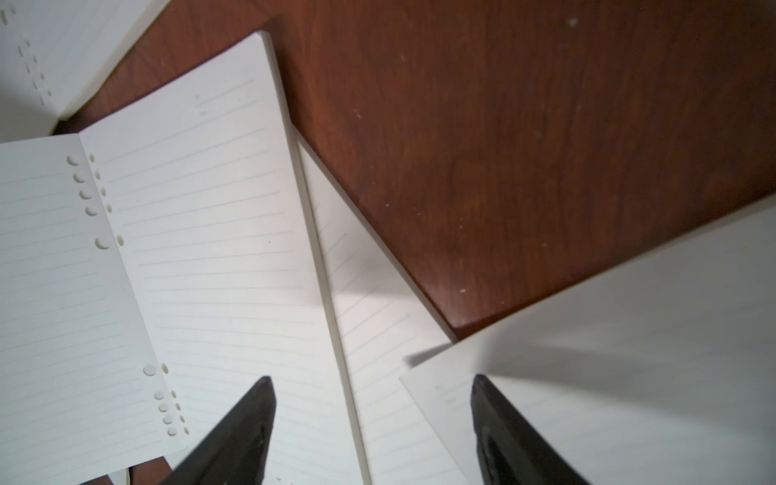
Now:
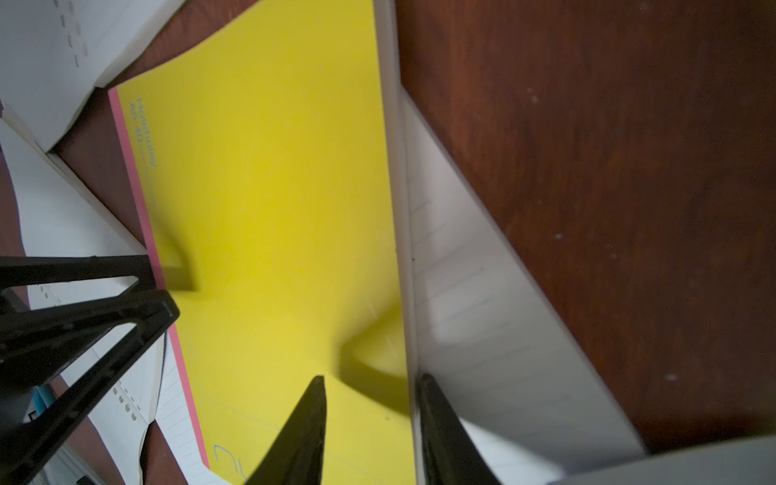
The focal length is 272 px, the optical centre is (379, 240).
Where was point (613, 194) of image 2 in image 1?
[410, 174]
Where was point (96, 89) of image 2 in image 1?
[60, 122]
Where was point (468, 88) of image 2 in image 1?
[321, 110]
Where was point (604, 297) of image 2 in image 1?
[419, 242]
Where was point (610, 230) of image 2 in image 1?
[413, 197]
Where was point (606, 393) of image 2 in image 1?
[432, 308]
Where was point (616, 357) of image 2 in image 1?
[433, 282]
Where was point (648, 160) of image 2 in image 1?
[422, 151]
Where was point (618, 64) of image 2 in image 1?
[396, 93]
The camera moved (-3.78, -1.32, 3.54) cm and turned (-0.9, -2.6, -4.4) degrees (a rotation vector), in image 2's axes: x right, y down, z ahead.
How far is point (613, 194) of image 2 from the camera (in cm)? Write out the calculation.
Same point in image 1: (410, 174)
Lens distortion: small
Without the rotation = (410, 174) rotated by (0.9, 2.6, 4.4) degrees = (428, 172)
Shift in x = 428 - 613 = -185 px
Pixels from centre = 428 - 379 = 49 px
Depth = (focal length · move right - pixels from centre · move ahead) / shift = (272 · (-3.78) - 49 · 3.54) / (-185) = (-1028.16 - 173.46) / (-185) = -1201.62 / (-185) = 6.5 cm
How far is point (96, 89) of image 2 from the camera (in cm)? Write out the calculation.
Same point in image 1: (60, 122)
Lens distortion: small, but non-square pixels can throw off triangulation
Estimated depth ≈ 15.0 cm
